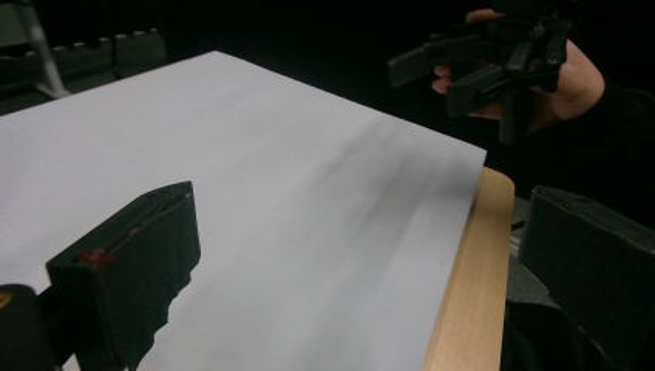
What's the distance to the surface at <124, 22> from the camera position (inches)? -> 79.3in.
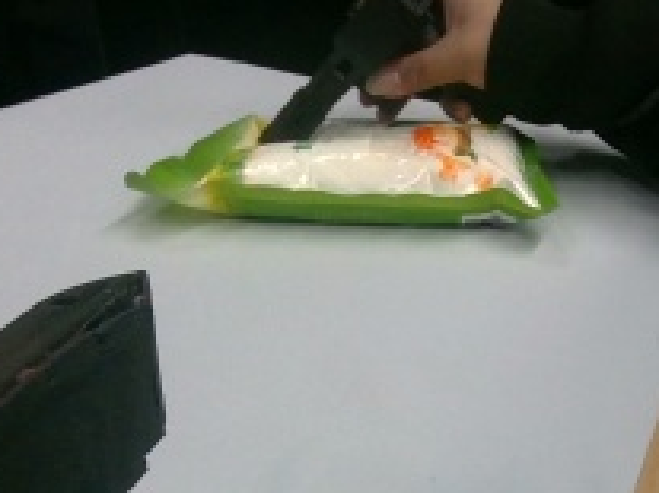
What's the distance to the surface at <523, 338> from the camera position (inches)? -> 11.2in.
